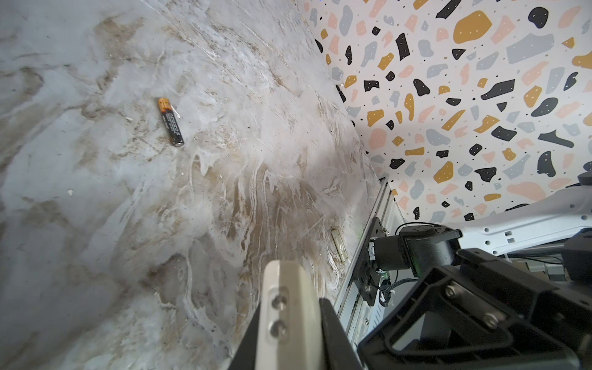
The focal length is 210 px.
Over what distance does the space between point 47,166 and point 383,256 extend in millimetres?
448

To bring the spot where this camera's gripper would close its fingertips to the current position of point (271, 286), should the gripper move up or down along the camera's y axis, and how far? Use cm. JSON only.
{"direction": "up", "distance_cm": 2.0}

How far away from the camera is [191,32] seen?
10.00 inches

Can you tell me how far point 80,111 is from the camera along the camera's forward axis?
0.512 feet

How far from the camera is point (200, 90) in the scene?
0.790ft

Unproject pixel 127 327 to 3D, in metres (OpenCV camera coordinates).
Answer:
(-0.114, 0.085, 0.143)

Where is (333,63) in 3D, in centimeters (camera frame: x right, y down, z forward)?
(12.5, -36.7, 62.1)

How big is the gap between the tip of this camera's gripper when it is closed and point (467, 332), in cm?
9.6

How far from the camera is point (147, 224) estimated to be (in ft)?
0.550

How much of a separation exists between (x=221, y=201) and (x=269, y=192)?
0.072 meters

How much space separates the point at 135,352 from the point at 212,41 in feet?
1.055

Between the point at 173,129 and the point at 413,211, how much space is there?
0.727m

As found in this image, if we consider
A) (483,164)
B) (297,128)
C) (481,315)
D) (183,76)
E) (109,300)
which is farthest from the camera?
(483,164)

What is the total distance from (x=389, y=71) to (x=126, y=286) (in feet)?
2.244

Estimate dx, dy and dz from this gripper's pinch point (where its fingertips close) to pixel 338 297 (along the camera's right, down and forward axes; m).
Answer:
(0.074, 0.099, 0.231)

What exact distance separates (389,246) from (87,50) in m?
0.464

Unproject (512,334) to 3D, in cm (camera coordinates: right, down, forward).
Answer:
(10.3, 6.1, 9.6)

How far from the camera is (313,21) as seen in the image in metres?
0.603

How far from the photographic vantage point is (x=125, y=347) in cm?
13.9

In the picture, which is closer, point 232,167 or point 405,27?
point 232,167

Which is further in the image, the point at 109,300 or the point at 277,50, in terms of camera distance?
the point at 277,50

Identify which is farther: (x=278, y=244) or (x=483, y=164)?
(x=483, y=164)

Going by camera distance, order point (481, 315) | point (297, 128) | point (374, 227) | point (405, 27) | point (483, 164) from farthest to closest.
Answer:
point (483, 164) > point (405, 27) > point (374, 227) > point (297, 128) > point (481, 315)

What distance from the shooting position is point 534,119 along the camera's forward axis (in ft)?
1.581

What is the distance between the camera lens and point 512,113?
0.494 m

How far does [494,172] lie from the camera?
554 millimetres

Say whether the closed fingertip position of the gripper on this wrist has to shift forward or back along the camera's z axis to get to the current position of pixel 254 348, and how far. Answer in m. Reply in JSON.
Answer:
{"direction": "back", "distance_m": 0.029}
